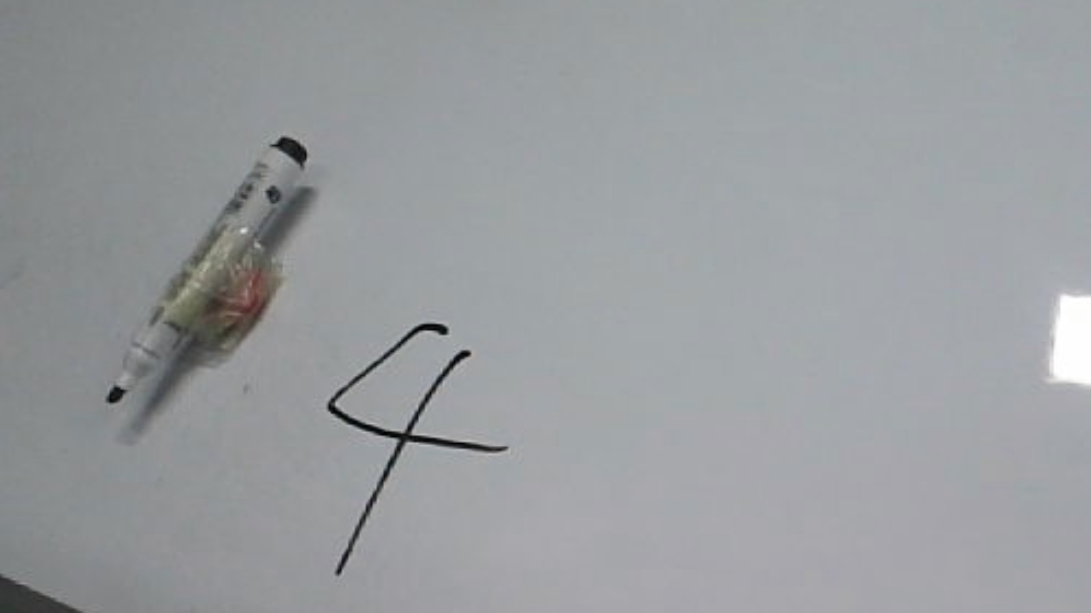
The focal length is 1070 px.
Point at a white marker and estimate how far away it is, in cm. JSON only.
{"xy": [263, 191], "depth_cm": 46.3}
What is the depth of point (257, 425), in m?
0.434
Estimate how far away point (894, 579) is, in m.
0.315
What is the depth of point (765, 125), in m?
0.403
